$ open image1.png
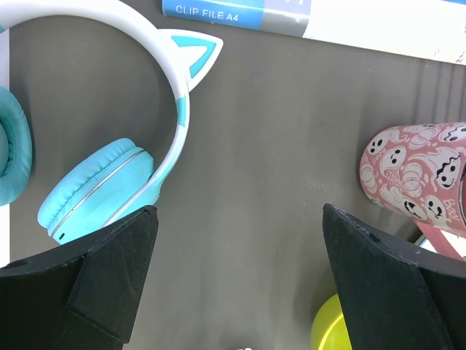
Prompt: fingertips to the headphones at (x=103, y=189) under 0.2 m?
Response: yes

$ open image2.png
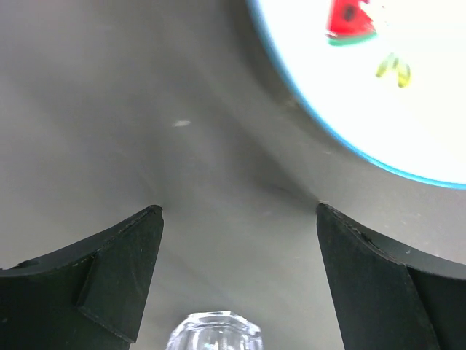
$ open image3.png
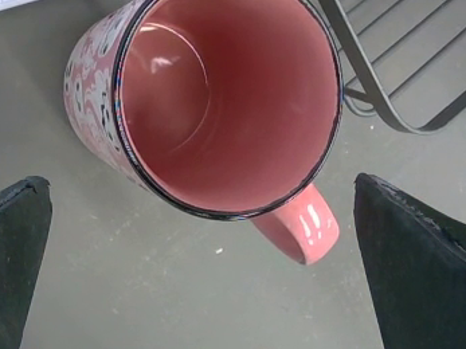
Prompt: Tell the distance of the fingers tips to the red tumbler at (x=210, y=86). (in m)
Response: The Euclidean distance from the gripper fingertips to the red tumbler at (x=210, y=86) is 0.144 m.

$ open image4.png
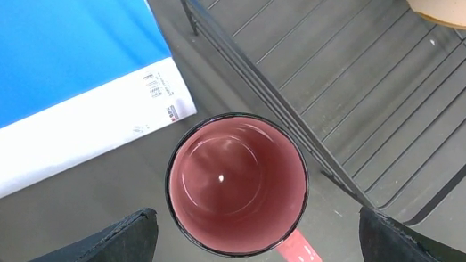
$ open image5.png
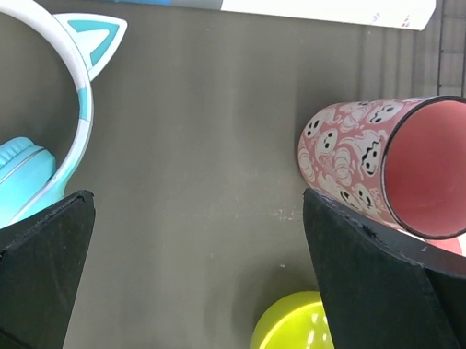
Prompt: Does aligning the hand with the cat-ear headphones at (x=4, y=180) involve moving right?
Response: no

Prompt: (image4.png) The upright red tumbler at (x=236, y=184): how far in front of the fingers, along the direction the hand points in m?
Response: Counting only the direction the gripper points, the upright red tumbler at (x=236, y=184) is ahead of the jaw tips by 0.114 m.

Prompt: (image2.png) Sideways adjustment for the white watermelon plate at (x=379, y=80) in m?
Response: The side offset from the fingertips to the white watermelon plate at (x=379, y=80) works out to 0.058 m right.

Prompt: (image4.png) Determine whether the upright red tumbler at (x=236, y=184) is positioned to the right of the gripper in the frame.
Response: no

